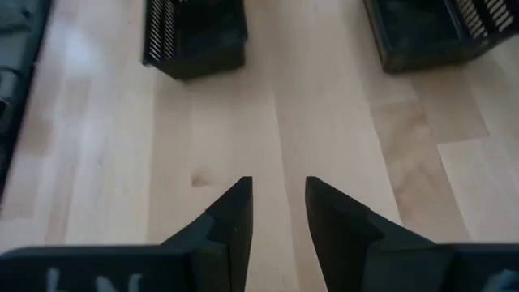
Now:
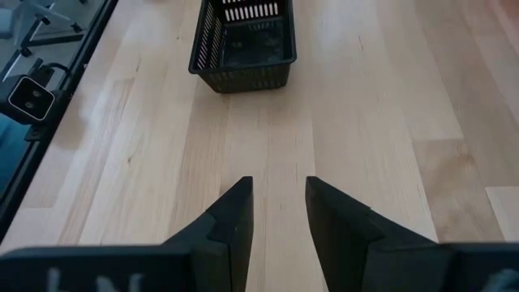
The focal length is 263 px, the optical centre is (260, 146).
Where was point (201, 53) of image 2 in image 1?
[153, 41]
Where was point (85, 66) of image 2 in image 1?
[35, 64]
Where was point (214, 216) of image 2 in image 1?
on the gripper
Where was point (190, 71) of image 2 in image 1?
[144, 63]
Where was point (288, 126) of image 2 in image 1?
[251, 107]
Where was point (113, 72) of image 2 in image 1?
[67, 69]
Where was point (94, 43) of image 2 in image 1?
[40, 37]
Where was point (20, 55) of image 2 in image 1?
out of view
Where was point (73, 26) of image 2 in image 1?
[19, 10]
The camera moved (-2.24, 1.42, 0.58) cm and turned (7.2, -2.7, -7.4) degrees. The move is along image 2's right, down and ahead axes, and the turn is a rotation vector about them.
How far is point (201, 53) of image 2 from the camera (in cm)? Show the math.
Same point in image 1: (153, 41)
Lens distortion: small
Without the rotation = (153, 41) rotated by (-7.2, 2.7, 7.4) degrees = (183, 68)
Disparity in x = 183 - 201 = -18 px
Pixels from centre = 183 - 260 = -77 px
Depth = (focal length * move right - pixels from centre * move ahead) / disparity = (263 * (-2.24) - (-77) * 0.58) / (-18) = (-589.12 - (-44.66)) / (-18) = -544.46 / (-18) = 30.2 cm
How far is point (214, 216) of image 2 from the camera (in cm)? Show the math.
Same point in image 1: it moves with the camera, so can't triangulate
Depth ≈ 6.9 cm
